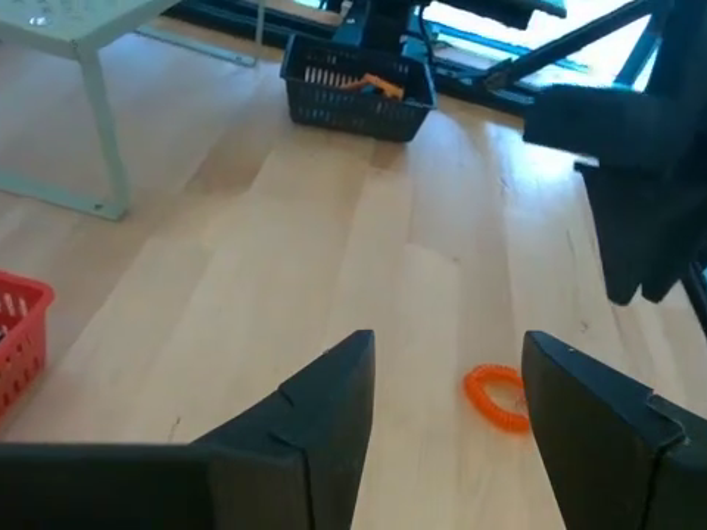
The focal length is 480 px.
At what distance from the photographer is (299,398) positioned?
0.237ft

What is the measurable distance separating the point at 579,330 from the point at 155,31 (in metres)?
0.569

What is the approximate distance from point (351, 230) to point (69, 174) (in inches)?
8.77

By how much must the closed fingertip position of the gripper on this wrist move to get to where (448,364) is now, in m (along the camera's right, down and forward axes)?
(0.045, 0.049, 0.220)

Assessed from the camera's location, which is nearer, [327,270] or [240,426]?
[240,426]

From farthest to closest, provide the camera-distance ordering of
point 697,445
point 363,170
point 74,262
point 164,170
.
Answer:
1. point 363,170
2. point 164,170
3. point 74,262
4. point 697,445

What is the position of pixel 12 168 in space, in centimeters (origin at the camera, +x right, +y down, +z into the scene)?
(-25.6, -7.3, 38.7)

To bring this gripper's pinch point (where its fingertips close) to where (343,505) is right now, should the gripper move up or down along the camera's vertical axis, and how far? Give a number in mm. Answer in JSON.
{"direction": "down", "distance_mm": 20}

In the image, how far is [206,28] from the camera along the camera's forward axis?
61.9cm

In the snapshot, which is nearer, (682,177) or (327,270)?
(682,177)

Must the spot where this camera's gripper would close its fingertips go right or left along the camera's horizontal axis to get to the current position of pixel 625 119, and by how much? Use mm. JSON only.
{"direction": "right", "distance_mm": 80}

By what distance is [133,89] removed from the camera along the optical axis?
0.494 metres

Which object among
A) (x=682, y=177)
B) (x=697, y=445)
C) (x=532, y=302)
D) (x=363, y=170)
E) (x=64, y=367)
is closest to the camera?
(x=697, y=445)

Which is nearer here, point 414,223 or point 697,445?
point 697,445

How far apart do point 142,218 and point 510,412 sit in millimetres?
302

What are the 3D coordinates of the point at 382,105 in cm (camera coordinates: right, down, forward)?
(3.0, -15.9, 47.6)

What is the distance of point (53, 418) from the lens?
0.264m

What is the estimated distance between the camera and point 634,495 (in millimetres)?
59

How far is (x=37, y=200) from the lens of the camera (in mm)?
368

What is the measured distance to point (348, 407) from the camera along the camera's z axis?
7.7 centimetres

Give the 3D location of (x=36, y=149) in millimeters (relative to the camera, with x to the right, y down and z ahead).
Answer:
(-252, -92, 407)

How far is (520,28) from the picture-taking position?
0.848m

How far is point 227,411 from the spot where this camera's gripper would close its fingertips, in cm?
20.7

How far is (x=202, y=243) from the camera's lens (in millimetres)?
368

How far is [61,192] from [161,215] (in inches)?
2.84

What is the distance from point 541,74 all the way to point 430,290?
45.0cm

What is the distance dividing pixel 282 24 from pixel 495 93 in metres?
0.294
